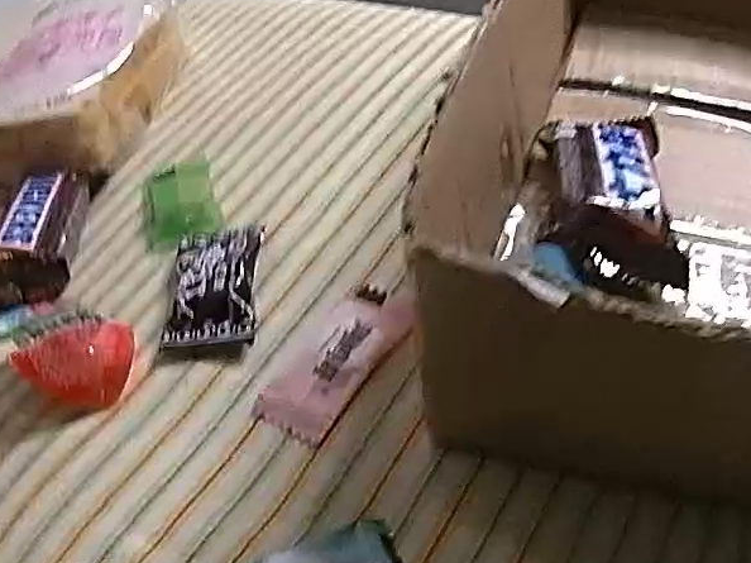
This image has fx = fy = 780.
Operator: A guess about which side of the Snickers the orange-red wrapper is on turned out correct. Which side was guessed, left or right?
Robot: left
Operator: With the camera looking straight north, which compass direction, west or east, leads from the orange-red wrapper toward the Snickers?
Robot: east
